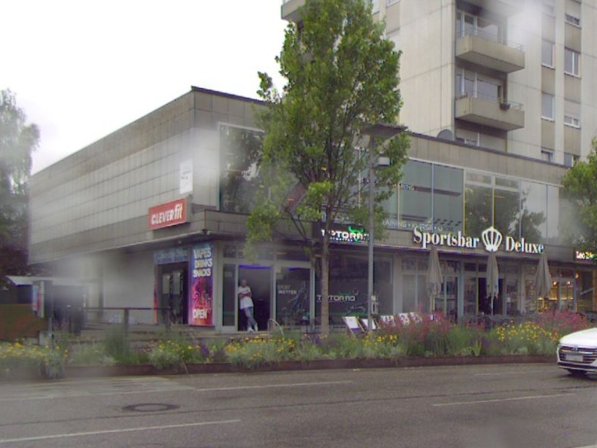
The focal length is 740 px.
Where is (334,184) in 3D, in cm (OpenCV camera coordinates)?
(118, -116, 2368)

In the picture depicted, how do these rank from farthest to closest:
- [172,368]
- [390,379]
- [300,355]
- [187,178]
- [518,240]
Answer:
[518,240] > [187,178] > [300,355] > [172,368] > [390,379]

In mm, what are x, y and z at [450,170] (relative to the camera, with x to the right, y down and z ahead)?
(6588, -2231, 31741)

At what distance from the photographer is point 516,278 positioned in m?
33.7

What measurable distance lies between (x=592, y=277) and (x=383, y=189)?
18.9m

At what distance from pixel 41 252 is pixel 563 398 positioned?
3854 cm

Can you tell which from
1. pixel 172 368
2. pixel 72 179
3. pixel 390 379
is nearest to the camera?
pixel 390 379

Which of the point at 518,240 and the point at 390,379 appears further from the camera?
the point at 518,240

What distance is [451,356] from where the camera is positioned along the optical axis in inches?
665

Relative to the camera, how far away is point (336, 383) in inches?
489

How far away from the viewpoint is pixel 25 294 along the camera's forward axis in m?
27.2

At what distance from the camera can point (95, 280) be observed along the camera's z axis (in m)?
34.6

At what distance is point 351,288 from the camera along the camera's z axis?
28.4 metres

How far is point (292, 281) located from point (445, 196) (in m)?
8.35

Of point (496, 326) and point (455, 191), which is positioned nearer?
point (496, 326)

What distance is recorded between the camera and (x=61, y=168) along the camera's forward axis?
1467 inches

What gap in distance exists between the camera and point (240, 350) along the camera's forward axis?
15087 mm

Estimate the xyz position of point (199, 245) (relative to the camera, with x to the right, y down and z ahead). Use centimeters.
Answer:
(-332, 75, 2606)

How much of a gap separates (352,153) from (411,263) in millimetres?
6502

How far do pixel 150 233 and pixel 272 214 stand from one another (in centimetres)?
630

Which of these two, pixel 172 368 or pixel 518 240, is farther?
pixel 518 240

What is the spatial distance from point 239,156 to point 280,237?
4040 millimetres

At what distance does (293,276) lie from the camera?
2705 centimetres
